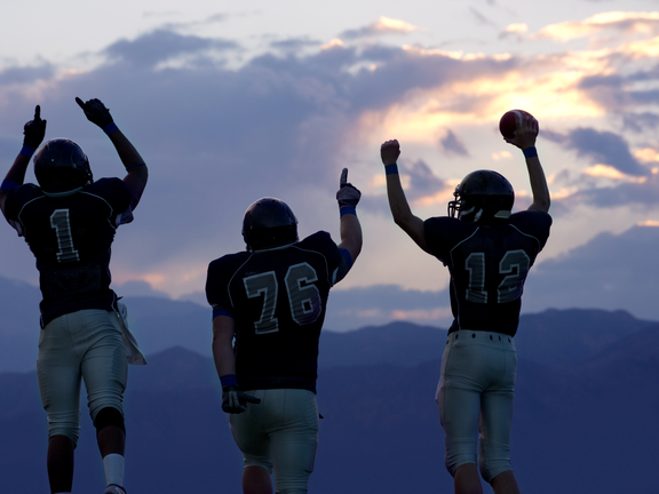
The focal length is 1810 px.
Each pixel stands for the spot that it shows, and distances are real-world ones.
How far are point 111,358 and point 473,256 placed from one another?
9.96 feet

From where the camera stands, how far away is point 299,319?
527 inches

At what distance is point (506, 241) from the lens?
14.8m

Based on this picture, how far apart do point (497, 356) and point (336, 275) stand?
59.5 inches

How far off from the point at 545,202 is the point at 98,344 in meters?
4.37

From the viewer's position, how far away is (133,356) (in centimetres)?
1548

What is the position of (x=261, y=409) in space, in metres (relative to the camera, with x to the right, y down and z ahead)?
(-0.50, 1.19, 13.22)

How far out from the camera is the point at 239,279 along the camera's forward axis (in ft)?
44.1

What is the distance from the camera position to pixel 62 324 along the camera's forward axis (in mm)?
14633

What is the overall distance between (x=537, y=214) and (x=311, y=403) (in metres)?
3.11

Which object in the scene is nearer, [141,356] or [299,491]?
[299,491]

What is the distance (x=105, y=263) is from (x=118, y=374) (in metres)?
1.07

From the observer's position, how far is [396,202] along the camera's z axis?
1505 cm

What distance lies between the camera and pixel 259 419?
13.3 metres

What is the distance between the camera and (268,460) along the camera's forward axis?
13.9 metres

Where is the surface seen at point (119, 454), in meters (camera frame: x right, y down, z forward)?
(-1.61, 1.59, 13.85)

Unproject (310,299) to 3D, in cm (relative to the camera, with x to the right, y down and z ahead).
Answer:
(-14, 39, 1341)

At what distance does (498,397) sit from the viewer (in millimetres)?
14614

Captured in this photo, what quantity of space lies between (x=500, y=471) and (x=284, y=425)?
214 cm
